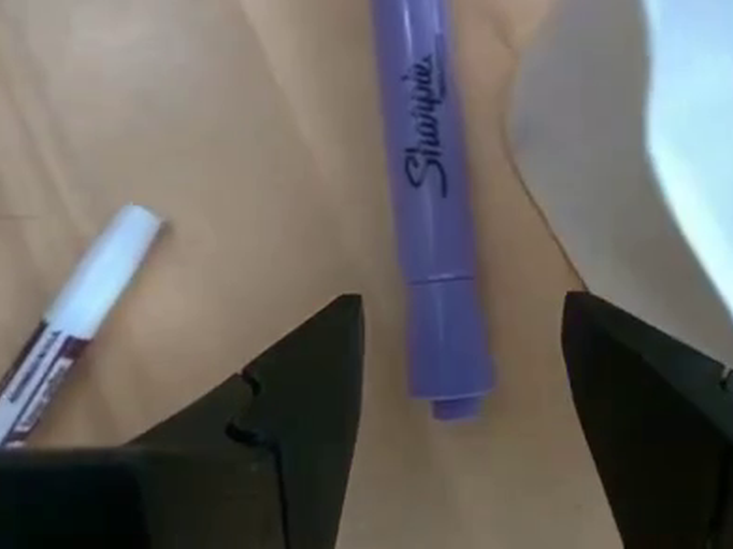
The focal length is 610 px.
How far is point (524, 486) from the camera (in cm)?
13.5
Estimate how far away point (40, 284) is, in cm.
12.8
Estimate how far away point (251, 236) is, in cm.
13.5
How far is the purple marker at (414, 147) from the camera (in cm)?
13.3
